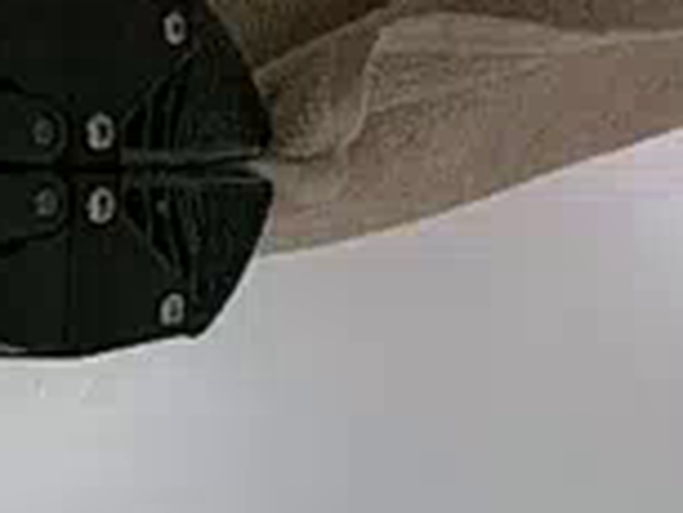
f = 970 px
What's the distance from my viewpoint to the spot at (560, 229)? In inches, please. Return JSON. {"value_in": 13.8}
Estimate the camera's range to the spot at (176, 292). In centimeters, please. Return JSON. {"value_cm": 19.9}
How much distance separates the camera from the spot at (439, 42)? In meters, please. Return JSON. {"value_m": 0.248}
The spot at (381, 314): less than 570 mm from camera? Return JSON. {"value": true}
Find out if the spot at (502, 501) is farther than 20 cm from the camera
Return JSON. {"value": true}
